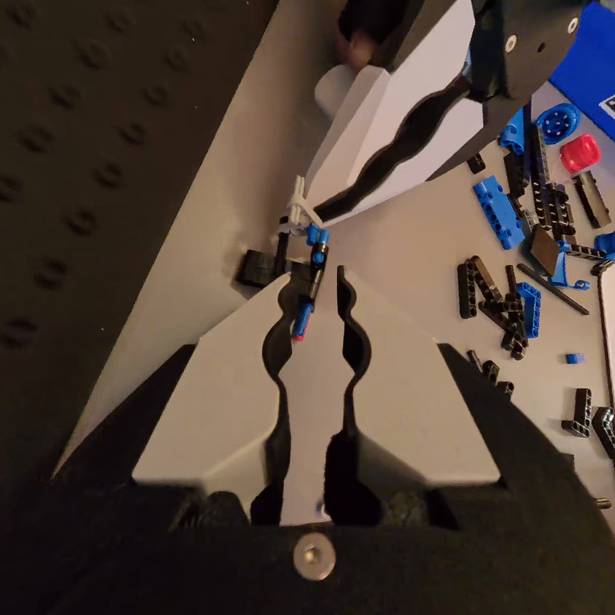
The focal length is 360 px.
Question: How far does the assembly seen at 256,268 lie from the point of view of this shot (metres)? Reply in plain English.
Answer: About 0.172 metres.

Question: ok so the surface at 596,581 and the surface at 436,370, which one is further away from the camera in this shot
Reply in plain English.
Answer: The surface at 436,370, I'd say.

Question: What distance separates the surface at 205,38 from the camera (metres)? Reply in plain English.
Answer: 0.170 metres from the camera.

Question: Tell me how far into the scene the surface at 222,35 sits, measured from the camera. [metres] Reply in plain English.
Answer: Roughly 0.175 metres from the viewpoint.

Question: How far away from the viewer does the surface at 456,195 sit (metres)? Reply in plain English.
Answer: The depth is 0.261 metres.

